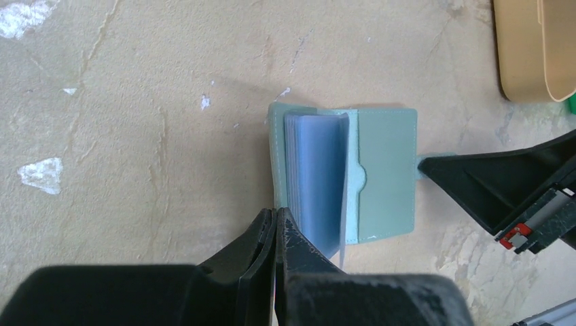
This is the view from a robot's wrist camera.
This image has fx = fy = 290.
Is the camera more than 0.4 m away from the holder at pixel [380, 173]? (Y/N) N
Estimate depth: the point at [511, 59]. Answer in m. around 0.301 m
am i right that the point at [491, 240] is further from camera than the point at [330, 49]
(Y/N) Y
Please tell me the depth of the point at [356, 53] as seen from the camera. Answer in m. around 0.222 m
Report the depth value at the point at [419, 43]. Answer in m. around 0.256 m
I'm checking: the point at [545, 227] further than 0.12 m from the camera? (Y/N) Y
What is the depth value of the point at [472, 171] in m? around 0.231 m
